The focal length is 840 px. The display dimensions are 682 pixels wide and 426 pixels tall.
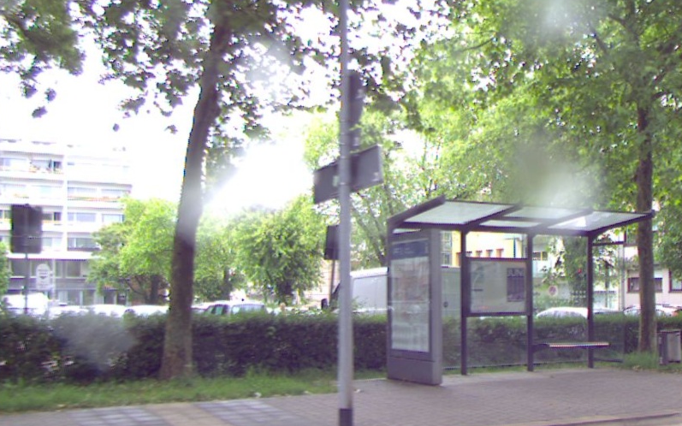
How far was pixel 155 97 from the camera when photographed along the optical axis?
39.1 ft

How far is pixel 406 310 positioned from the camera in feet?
43.7

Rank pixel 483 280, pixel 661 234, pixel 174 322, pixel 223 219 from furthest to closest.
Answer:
pixel 223 219 > pixel 661 234 > pixel 483 280 > pixel 174 322

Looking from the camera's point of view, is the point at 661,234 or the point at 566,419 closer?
the point at 566,419

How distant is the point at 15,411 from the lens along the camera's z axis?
9794 millimetres

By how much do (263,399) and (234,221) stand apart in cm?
5465

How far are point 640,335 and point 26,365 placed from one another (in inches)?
475

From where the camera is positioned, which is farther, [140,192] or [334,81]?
[140,192]

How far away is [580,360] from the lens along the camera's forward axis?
15.6 metres

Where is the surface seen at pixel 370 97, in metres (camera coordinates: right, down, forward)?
(0.49, -1.79, 13.76)

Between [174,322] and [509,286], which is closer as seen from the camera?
[174,322]

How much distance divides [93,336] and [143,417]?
4.66m

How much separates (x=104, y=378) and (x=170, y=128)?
12.0 feet

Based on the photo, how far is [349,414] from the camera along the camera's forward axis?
31.2ft

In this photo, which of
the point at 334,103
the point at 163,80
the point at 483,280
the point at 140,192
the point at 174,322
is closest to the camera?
the point at 334,103

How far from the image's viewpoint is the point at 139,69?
1106cm

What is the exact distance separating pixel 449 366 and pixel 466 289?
1.37 metres

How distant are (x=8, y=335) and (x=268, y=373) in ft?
12.9

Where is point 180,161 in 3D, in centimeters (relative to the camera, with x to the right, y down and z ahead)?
(-251, -77, 1365)

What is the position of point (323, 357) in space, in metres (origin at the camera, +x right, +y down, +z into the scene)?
(-0.32, 2.59, 15.54)

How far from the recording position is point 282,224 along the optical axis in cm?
6138

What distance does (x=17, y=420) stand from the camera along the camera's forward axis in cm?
904

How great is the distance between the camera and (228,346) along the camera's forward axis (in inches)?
574
